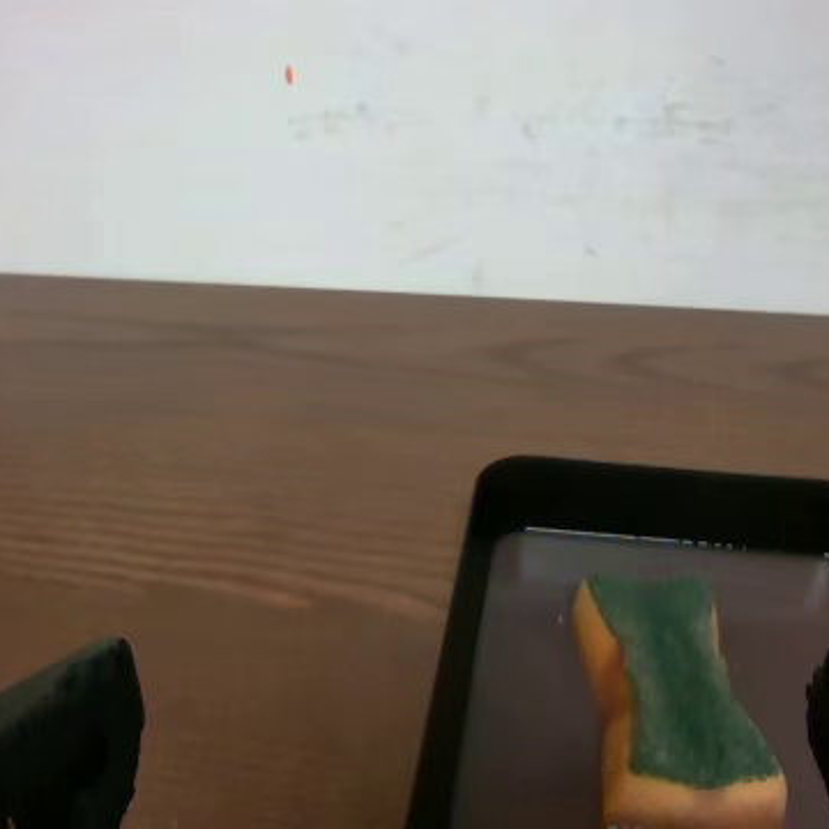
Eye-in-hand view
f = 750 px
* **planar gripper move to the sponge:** 7 centimetres to the right, then 13 centimetres down.
